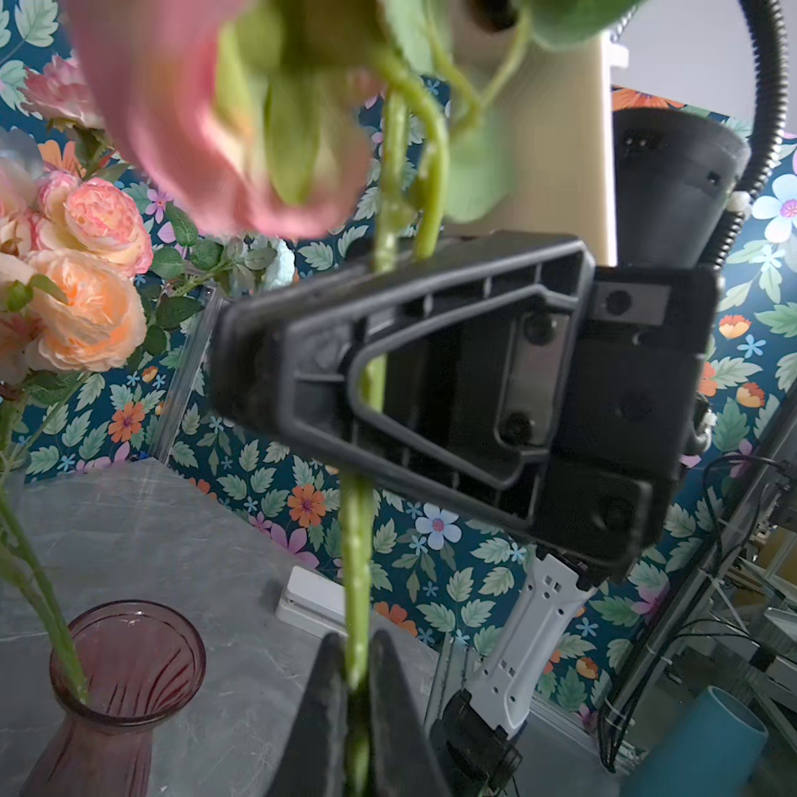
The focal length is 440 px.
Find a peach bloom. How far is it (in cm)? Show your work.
Location: (95, 327)
Opposite edges: (86, 369), (87, 253)
Apparent size = sqrt((87 - 86)^2 + (369 - 253)^2) = 116 px
True size ≈ 7.0 cm
Distance = focal length * true size / apparent size = 440 * 7.0 / 116 = 26.6 cm
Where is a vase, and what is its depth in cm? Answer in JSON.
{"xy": [140, 645], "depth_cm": 33.8}
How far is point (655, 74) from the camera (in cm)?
70.6
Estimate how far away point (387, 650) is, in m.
0.09
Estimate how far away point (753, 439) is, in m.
0.70
